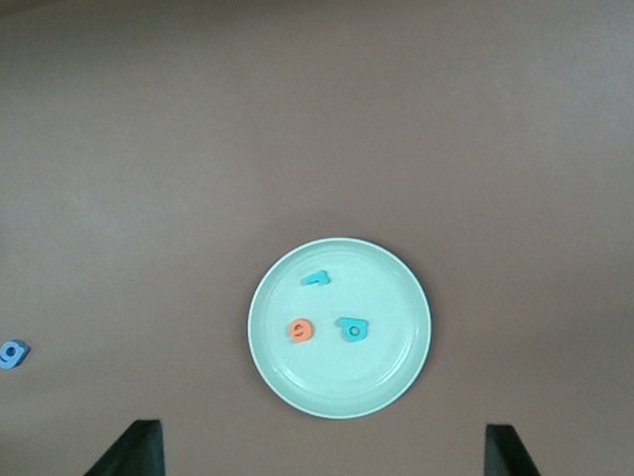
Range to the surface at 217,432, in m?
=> Close to 0.642 metres.
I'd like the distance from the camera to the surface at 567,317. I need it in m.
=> The camera is 0.608 metres from the surface at 567,317.
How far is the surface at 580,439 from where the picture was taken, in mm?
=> 612 millimetres, roughly.
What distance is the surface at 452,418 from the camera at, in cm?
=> Around 62.2 centimetres.
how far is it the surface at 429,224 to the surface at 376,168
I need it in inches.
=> Approximately 3.4 inches.
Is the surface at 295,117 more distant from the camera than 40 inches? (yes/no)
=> No
